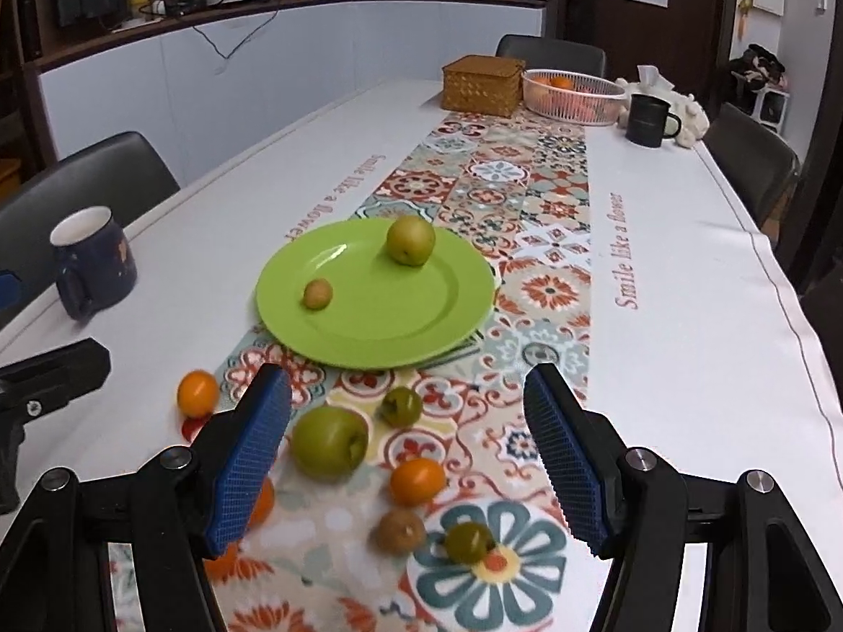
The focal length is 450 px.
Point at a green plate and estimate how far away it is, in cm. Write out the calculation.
Pixel: (391, 315)
Opposite edges: (256, 294), (493, 294)
Span in pixels = 493 − 256 = 237 px
Actual span ≈ 21.5 cm
Depth = focal length × actual span ÷ span in pixels = 450 × 21.5 ÷ 237 = 40.8 cm
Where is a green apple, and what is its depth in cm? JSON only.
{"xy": [330, 439], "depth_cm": 24.4}
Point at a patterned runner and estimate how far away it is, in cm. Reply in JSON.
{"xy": [319, 611], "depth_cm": 18.5}
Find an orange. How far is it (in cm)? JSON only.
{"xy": [419, 478], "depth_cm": 23.9}
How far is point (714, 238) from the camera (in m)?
0.514
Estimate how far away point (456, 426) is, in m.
0.299
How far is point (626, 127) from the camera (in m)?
0.900
